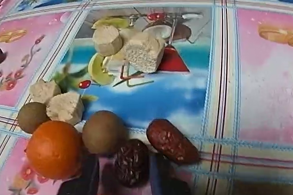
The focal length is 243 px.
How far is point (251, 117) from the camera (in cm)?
13.0
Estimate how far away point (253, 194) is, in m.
0.105
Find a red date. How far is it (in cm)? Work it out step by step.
Position in the image: (131, 162)
Edges: (131, 139), (131, 188)
Apparent size = 188 - 139 = 49 px
Actual size ~ 2.6 cm
Distance from the camera = focal length * actual size / apparent size = 243 * 2.6 / 49 = 12.9 cm
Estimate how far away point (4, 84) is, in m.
0.211
